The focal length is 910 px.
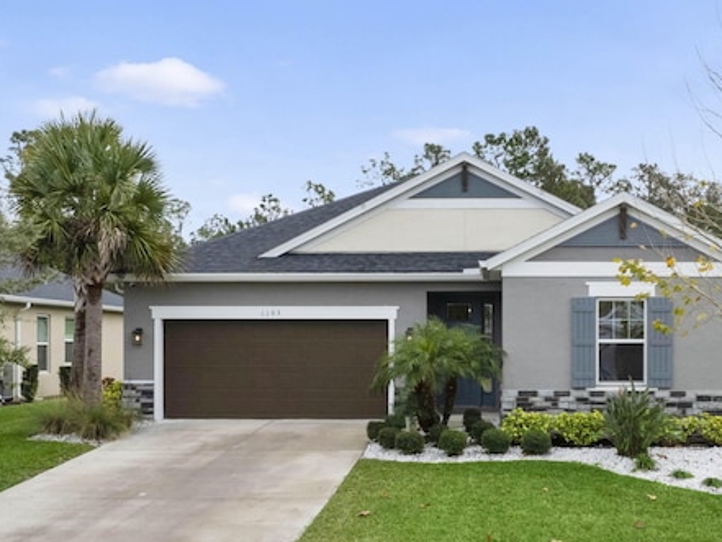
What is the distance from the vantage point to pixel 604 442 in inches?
530

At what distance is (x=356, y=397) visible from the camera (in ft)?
55.5

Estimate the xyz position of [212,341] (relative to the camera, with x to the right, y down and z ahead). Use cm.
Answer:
(-277, 131, 1729)

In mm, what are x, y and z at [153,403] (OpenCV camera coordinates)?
(-3810, 2438, 17126)

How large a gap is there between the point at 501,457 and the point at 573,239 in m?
3.78

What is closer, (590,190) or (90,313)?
(90,313)

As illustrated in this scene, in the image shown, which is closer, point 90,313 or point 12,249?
point 12,249

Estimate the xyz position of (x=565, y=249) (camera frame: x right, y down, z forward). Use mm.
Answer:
(3272, -339, 14398)

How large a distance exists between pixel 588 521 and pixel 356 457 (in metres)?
4.54

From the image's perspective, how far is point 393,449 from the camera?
43.7 feet

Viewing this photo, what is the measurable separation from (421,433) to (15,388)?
43.9 ft

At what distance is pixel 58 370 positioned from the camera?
2566 cm

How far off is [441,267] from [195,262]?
467 centimetres

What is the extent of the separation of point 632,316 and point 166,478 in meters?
7.50

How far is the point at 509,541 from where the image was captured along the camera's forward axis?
844 cm

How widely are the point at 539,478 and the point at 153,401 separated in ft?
27.7

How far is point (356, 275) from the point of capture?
54.3 feet

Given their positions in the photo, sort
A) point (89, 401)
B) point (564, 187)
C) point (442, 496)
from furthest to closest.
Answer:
point (564, 187) > point (89, 401) > point (442, 496)

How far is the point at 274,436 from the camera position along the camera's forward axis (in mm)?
14980

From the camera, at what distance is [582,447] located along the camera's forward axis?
13.3m

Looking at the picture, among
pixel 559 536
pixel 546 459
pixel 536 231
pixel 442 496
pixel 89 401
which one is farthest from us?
pixel 536 231

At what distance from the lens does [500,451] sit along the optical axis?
506 inches

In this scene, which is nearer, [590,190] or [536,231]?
[536,231]
